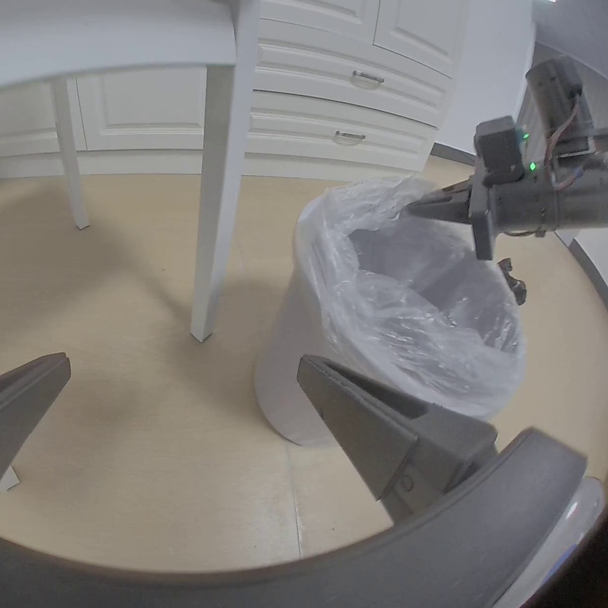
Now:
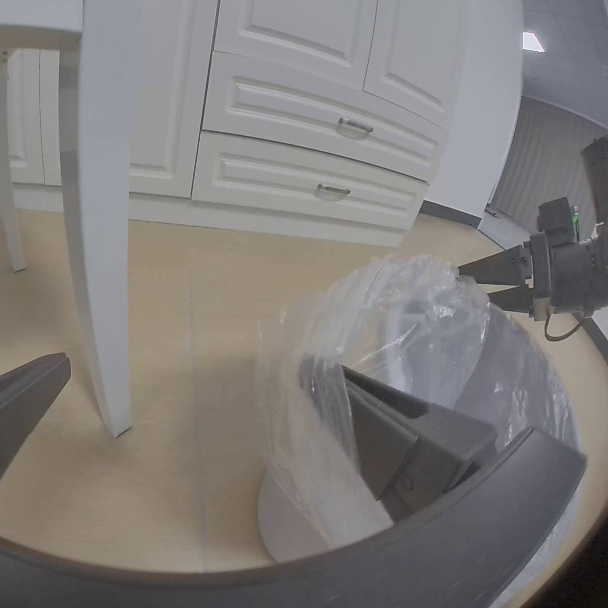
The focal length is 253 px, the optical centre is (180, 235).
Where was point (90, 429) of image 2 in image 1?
[180, 339]
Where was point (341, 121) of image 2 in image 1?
[355, 73]
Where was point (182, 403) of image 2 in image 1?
[245, 313]
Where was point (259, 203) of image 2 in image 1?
[283, 151]
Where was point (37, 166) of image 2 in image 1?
[79, 136]
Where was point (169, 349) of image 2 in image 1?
[228, 275]
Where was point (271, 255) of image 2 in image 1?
[298, 197]
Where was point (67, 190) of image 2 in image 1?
[211, 150]
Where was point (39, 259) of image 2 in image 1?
[99, 216]
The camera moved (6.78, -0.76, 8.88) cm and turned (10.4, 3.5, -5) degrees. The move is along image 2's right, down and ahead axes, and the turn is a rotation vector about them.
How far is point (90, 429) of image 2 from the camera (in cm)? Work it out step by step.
Same point in image 1: (180, 339)
Lens distortion: too large to triangulate
Estimated depth ≈ 24.1 cm
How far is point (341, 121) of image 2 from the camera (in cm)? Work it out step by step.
Same point in image 1: (355, 73)
Lens distortion: too large to triangulate
Estimated depth ≈ 53.9 cm
